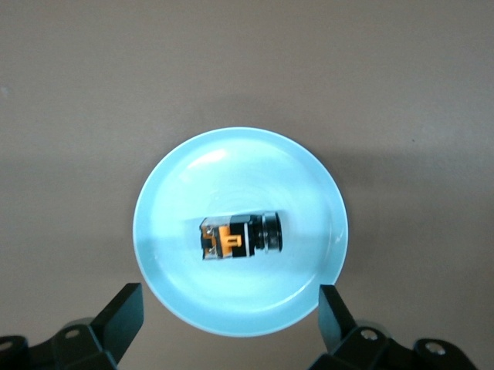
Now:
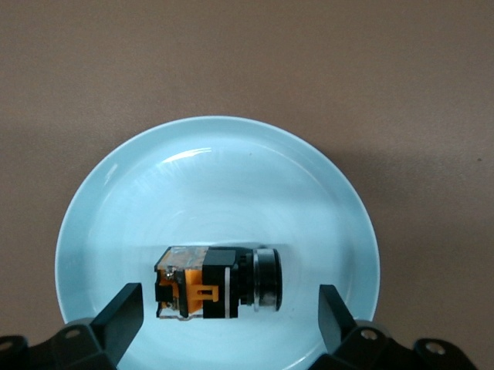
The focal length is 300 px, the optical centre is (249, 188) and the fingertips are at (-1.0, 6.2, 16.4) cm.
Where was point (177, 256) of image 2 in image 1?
[212, 220]
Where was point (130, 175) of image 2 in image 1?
[175, 171]
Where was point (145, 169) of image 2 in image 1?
[185, 167]
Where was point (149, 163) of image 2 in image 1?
[187, 162]
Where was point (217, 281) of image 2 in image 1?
[240, 232]
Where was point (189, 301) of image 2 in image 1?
[223, 247]
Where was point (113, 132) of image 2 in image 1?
[162, 144]
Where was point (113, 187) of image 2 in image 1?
[165, 180]
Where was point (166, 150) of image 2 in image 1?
[198, 153]
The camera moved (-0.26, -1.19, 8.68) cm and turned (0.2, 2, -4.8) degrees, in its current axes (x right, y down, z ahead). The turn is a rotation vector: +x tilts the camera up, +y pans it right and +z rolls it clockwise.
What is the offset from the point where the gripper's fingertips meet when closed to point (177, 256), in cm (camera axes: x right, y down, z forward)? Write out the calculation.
Same point in image 1: (212, 220)
Lens distortion: small
With the camera's turn undone = (212, 220) rotated by (-0.2, -2, 4.8) degrees = (199, 218)
Parallax in y = 218 - 256 = -38 px
Pixels from centre = 218 - 188 = 30 px
Depth = (focal length * move down - pixels from centre * move ahead) / parallax = (300 * (-1.19) - 30 * 8.68) / (-38) = (-357 - 260.4) / (-38) = -617.4 / (-38) = 16.2 cm
Right of the camera = (x - centre x) * depth / focal length = (177 - 249) * 16.2 / 300 = -3.9 cm
Down from the camera = (y - centre y) * depth / focal length = (256 - 188) * 16.2 / 300 = 3.7 cm
Offset = (right, down, depth) - fingertips = (-3.9, 3.7, 16.2) - (-1.0, 6.2, 16.4) = (-2.9, -2.5, -0.2) cm
Is that point where the fingertips would close? no
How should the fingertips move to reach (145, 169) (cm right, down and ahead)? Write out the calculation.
Same point in image 1: (185, 167)
Lens distortion: small
With the camera's turn undone = (185, 167) rotated by (-0.2, -2, 4.8) degrees = (176, 162)
Parallax in x = 176 - 145 = 31 px
Pixels from centre = 176 - 249 = -73 px
Depth = (focal length * move right - pixels from centre * move ahead) / parallax = (300 * (-0.26) - (-73) * 8.68) / 31 = (-78 - (-633.64)) / 31 = 555.64 / 31 = 17.9 cm
Right of the camera = (x - centre x) * depth / focal length = (145 - 249) * 17.9 / 300 = -6.2 cm
Down from the camera = (y - centre y) * depth / focal length = (169 - 188) * 17.9 / 300 = -1.1 cm
Offset = (right, down, depth) - fingertips = (-6.2, -1.1, 17.9) - (-1.0, 6.2, 16.4) = (-5.2, -7.3, 1.5) cm
Is that point where the fingertips would close? no
